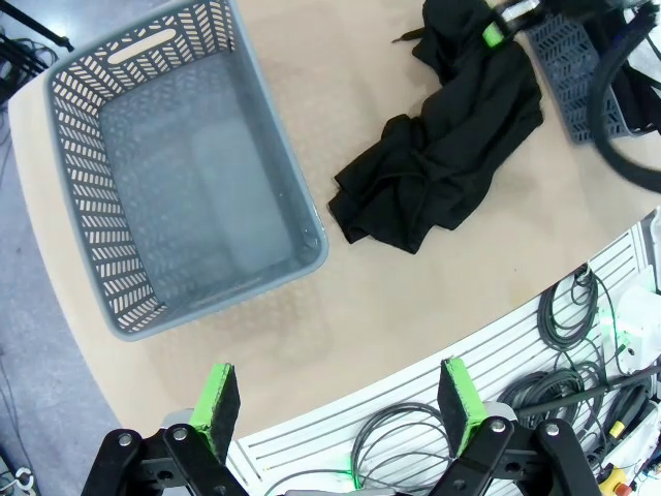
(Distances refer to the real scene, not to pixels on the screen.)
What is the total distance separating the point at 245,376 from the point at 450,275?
0.967ft

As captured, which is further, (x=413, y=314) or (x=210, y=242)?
(x=413, y=314)

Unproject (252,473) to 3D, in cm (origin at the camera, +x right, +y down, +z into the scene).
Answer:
(-13.9, 41.2, 59.8)

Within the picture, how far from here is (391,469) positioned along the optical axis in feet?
2.032

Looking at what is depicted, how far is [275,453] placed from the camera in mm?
600

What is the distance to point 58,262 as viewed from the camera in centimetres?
41.3

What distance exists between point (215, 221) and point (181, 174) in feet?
0.240

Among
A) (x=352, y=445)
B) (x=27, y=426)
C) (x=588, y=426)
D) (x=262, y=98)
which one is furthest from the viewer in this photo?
(x=27, y=426)

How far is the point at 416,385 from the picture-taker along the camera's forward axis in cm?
62.3

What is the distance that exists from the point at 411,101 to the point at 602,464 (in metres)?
0.953

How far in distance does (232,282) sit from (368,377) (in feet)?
0.690

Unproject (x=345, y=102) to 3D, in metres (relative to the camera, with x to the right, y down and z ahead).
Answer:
(0.022, -0.186, 0.447)

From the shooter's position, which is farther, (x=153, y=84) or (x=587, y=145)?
(x=587, y=145)

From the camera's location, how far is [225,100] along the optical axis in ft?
1.397

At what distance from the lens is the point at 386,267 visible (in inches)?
18.15

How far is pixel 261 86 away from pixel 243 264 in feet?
0.686

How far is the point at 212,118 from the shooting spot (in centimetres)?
42.5

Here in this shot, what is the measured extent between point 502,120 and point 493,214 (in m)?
0.128

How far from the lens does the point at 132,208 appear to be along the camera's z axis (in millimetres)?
419

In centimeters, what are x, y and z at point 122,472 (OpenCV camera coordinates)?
(-5.3, 5.8, 7.5)

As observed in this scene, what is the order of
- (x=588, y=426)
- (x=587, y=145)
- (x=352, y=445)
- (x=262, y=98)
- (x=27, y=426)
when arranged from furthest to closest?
(x=27, y=426) → (x=588, y=426) → (x=352, y=445) → (x=587, y=145) → (x=262, y=98)

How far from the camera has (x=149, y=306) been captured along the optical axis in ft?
1.304

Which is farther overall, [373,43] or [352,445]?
[352,445]
